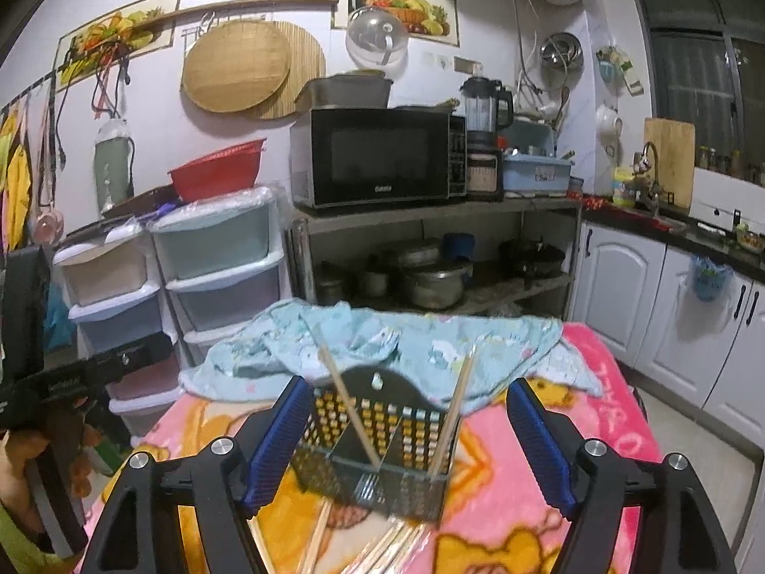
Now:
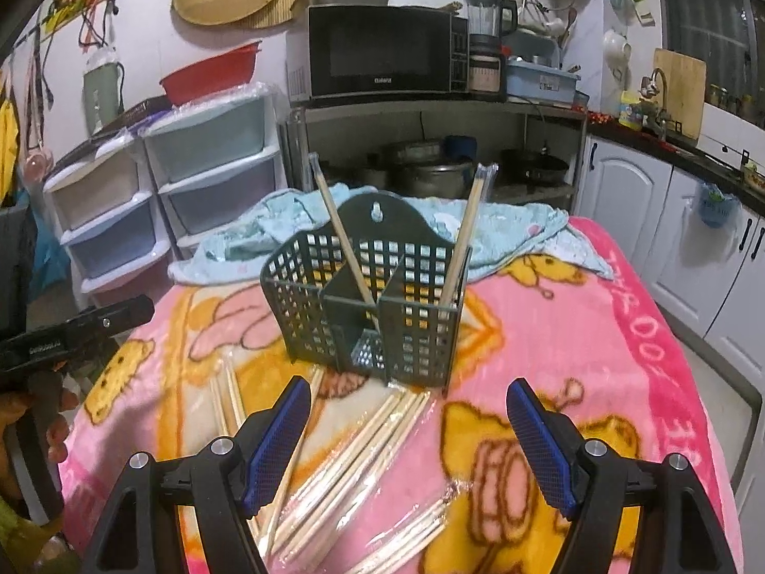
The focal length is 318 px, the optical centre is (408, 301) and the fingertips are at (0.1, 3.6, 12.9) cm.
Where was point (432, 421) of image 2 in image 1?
[426, 550]
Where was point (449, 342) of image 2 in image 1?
[441, 487]
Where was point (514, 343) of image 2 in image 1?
[501, 477]
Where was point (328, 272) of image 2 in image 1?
[335, 428]
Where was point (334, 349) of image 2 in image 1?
[341, 489]
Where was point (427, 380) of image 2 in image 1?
[422, 516]
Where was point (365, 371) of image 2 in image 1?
[368, 506]
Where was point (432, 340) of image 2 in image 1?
[426, 488]
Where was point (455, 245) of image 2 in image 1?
[448, 410]
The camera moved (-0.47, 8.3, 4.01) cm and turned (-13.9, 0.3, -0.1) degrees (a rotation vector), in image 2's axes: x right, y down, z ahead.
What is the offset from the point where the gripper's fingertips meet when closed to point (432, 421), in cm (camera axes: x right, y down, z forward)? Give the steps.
Same point in image 1: (426, 550)
Lens distortion: too large to triangulate
Depth ≈ 27.0 cm
Right of the camera ≈ 2.1 cm
Down from the camera ≈ 10.7 cm
From the fingertips = (right, down, depth) - fingertips = (2.1, 10.7, 27.0) - (0.1, 3.6, 12.9) = (2.0, 7.1, 14.1) cm
Is that point where the fingertips would close? no
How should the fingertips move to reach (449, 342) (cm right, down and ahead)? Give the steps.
Same point in image 1: (441, 487)
Lens distortion: too large to triangulate
Depth ≈ 24.9 cm
Right of the camera = (x - centre x) × depth / focal length = (449 - 408) × 24.9 / 318 = 3.2 cm
Down from the camera = (y - centre y) × depth / focal length = (342 - 301) × 24.9 / 318 = 3.2 cm
From the fingertips = (right, down, depth) - fingertips = (3.2, 3.2, 24.9) - (0.1, 3.6, 12.9) = (3.1, -0.4, 12.0) cm
Is that point where the fingertips would close? no
